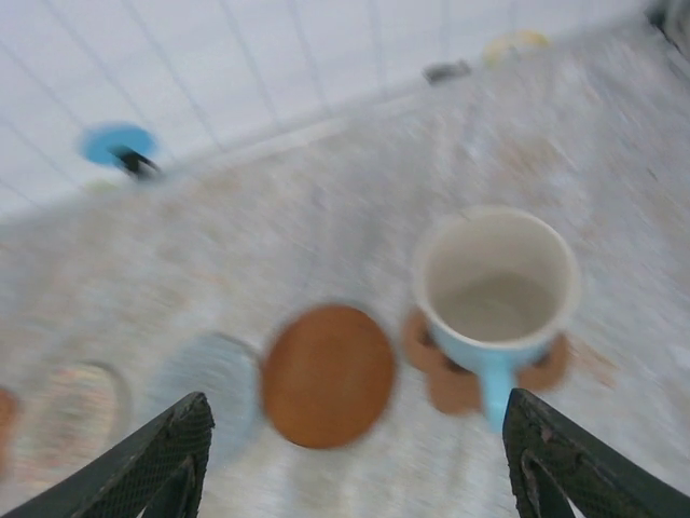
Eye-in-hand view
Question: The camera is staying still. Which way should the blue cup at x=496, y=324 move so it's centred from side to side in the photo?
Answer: left

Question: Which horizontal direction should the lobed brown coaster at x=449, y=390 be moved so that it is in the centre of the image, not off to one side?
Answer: left

